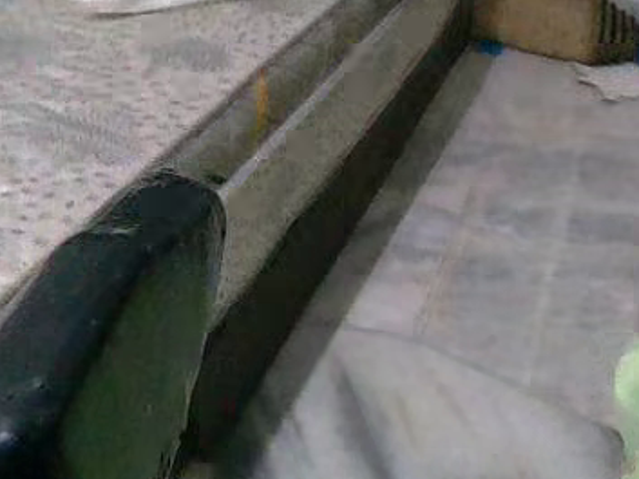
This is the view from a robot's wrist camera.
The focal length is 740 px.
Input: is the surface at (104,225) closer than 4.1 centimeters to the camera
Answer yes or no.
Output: no
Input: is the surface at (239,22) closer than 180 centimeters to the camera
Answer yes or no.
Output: yes
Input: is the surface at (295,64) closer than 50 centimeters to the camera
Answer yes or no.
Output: no
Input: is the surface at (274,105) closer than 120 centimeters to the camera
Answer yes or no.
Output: yes
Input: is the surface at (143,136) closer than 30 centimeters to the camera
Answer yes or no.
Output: no
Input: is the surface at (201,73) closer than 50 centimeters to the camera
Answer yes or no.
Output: no
